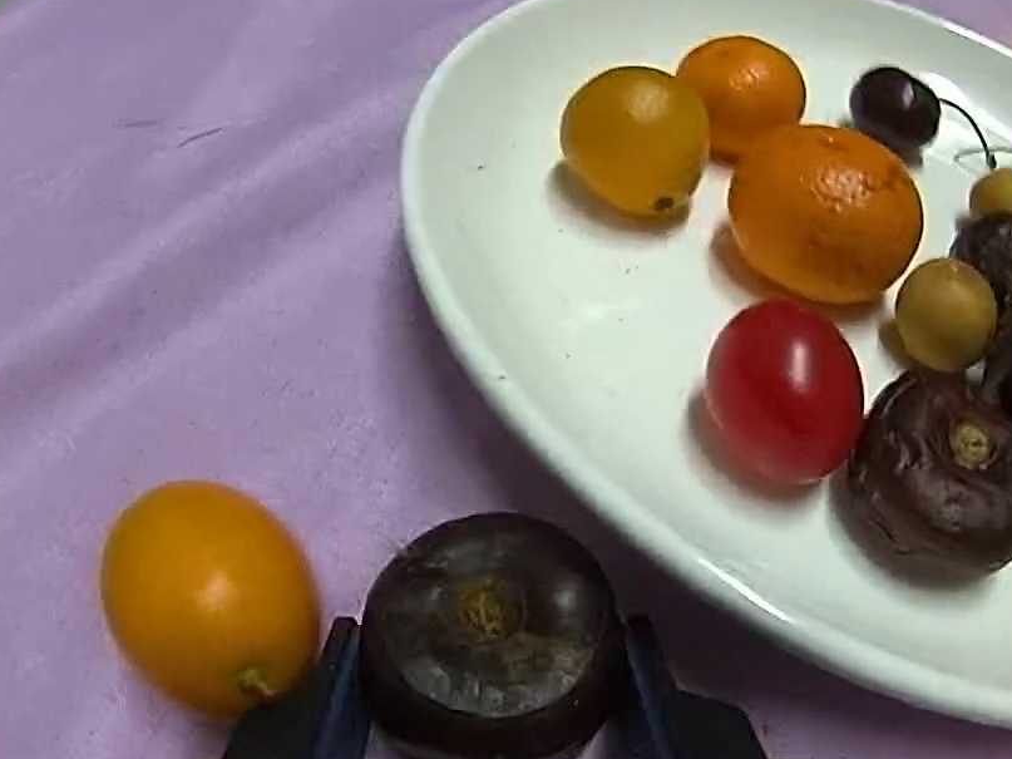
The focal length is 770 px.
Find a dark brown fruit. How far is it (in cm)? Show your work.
Position in the image: (490, 631)
Edges: (361, 646), (622, 646)
Size in pixels = 622 - 361 = 261 px
True size ≈ 3.8 cm
Distance from the camera = focal length × true size / size in pixels = 770 × 3.8 / 261 = 11.2 cm
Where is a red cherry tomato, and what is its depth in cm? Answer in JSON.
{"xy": [783, 388], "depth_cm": 12.4}
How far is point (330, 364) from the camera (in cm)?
16.3
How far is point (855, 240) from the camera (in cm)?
14.7
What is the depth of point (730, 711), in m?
0.10
